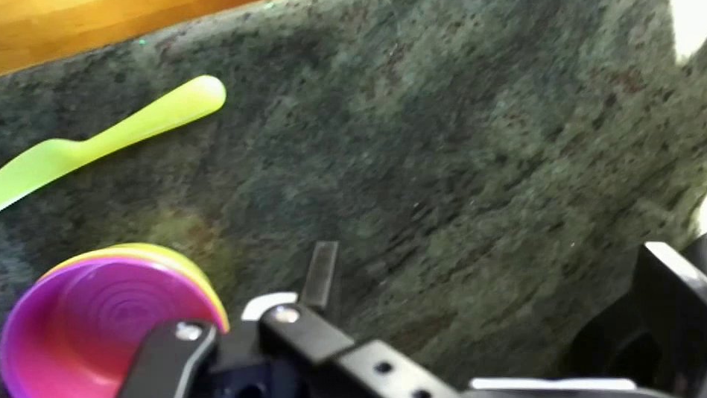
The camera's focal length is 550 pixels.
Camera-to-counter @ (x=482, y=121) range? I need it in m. About 0.385 m
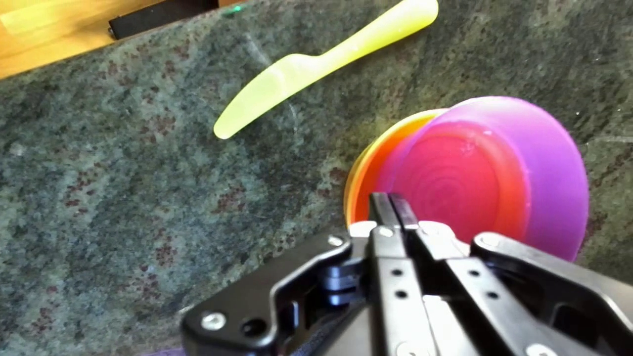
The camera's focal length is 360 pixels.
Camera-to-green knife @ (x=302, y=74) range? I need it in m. About 0.235 m
